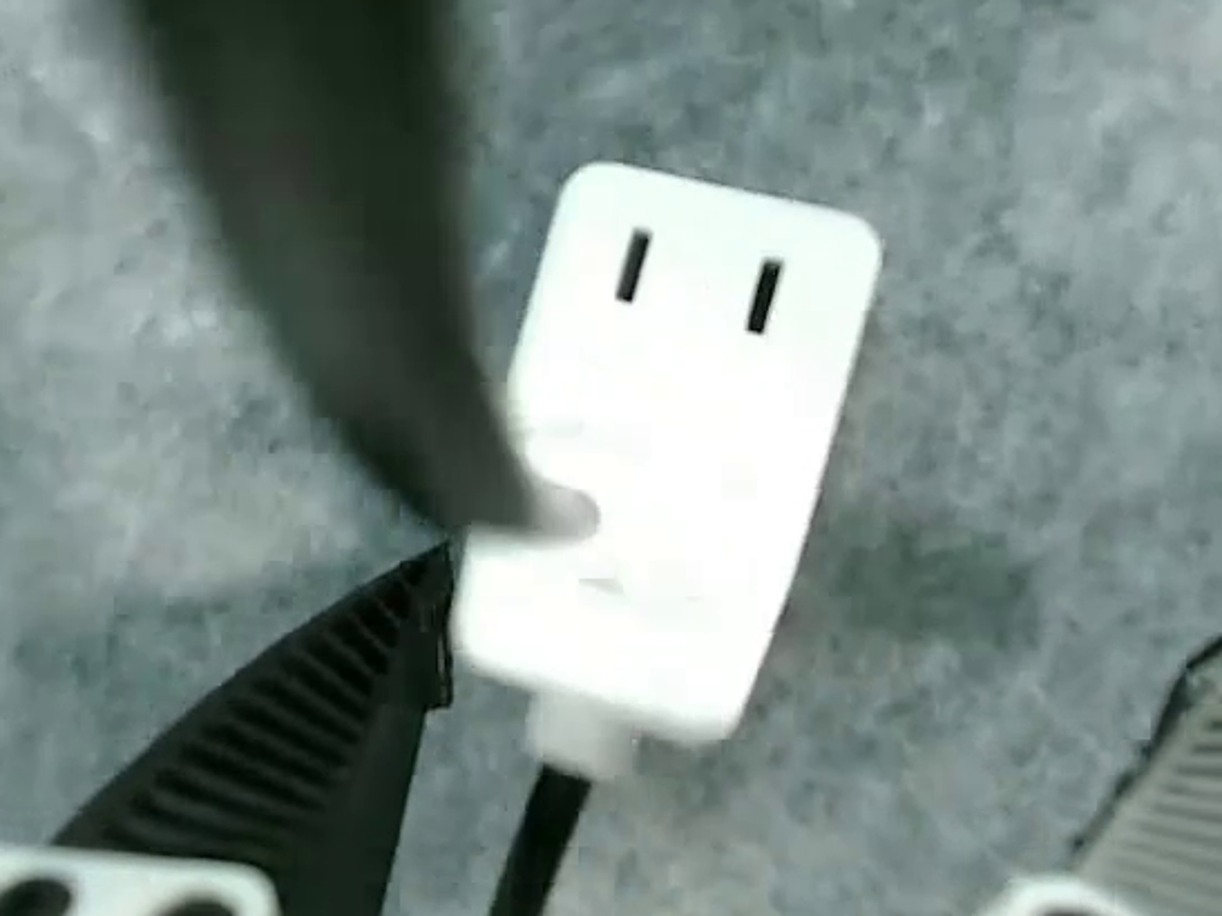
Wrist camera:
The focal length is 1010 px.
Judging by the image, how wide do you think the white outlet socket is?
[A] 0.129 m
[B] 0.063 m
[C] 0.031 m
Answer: C
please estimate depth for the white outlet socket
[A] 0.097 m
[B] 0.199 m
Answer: A
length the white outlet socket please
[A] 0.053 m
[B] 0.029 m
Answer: A
